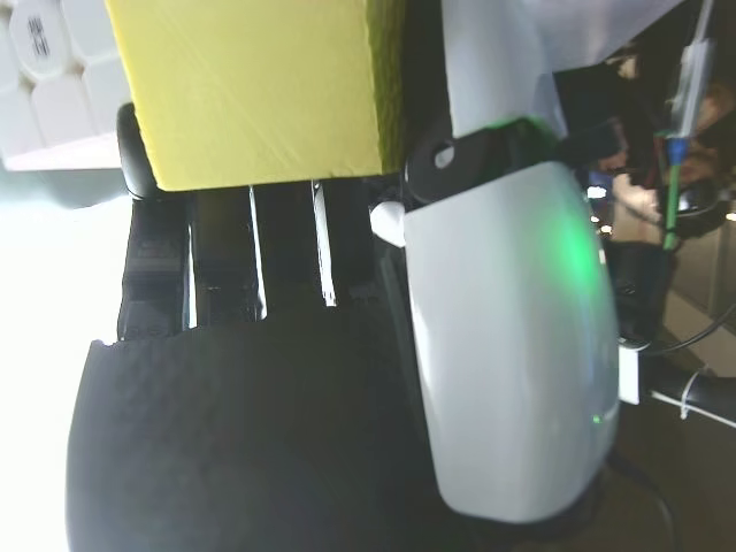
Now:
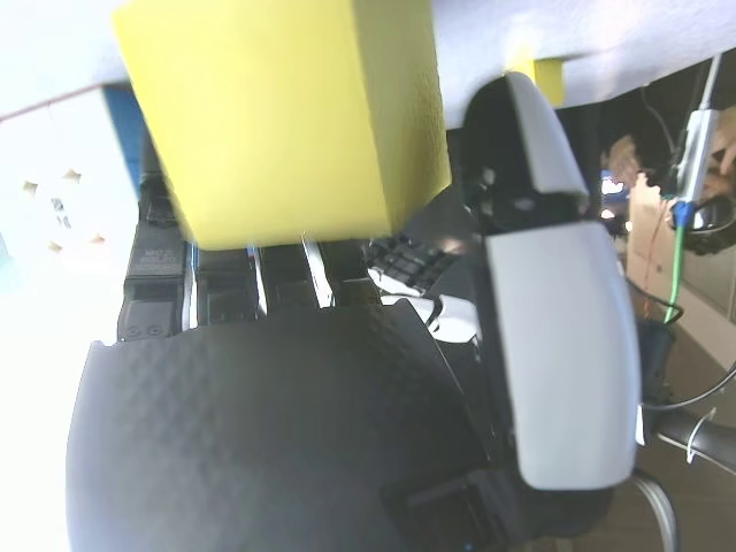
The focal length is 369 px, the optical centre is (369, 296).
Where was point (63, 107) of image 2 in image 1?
out of view
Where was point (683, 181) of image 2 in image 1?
[678, 116]
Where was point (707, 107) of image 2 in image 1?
[703, 39]
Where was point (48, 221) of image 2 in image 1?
[21, 55]
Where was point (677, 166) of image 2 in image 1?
[672, 100]
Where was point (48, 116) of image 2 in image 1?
out of view
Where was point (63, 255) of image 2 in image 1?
[36, 97]
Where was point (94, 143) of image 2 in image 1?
out of view
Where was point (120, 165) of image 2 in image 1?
out of view
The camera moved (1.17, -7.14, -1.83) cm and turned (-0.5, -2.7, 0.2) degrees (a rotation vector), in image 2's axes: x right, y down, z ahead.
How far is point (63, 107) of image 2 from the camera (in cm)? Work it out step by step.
Same point in image 1: out of view, so can't triangulate
Depth ≈ 15.7 cm
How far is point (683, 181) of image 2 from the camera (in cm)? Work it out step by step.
Same point in image 1: (678, 116)
Lens distortion: too large to triangulate
Depth ≈ 36.4 cm
